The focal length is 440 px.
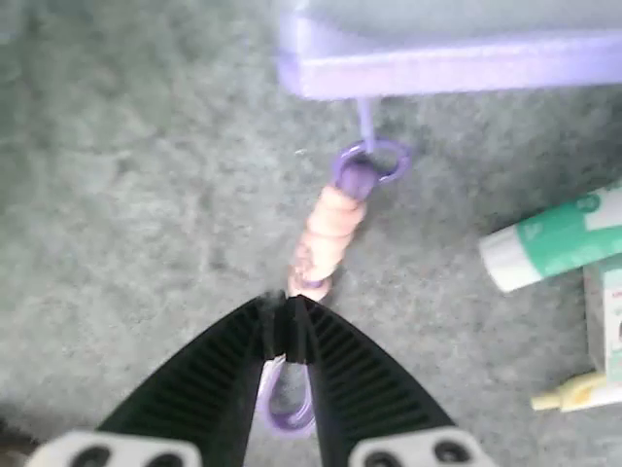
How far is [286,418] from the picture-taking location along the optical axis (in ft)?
0.670

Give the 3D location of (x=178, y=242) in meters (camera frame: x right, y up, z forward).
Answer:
(-0.052, -0.003, 0.162)

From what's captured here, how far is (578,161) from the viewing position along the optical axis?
13.4cm

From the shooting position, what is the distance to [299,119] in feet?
0.441

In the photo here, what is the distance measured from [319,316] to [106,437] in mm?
62

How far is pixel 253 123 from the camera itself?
0.136 meters

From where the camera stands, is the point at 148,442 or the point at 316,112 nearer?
the point at 148,442

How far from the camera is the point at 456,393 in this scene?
0.626 feet

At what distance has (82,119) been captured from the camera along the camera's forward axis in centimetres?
14.0

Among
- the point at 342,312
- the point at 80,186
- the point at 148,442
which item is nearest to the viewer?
the point at 148,442

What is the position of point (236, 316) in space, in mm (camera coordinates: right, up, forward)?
(-22, -22, 116)

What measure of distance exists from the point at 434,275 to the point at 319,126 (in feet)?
0.227

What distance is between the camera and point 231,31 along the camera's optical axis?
0.123m

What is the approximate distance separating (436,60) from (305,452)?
0.189 m

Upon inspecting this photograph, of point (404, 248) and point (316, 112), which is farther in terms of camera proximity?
point (404, 248)

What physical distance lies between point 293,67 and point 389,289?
86 millimetres

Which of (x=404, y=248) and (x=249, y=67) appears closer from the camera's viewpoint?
(x=249, y=67)

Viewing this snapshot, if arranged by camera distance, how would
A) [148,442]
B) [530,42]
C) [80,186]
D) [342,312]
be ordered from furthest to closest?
[342,312] > [80,186] > [530,42] > [148,442]

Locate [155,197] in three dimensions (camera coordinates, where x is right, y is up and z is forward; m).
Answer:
(-0.057, 0.013, 0.152)

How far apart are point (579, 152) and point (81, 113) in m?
0.155

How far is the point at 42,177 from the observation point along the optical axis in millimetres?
152

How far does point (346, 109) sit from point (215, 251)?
7.1 centimetres

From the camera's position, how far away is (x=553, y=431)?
0.651 ft
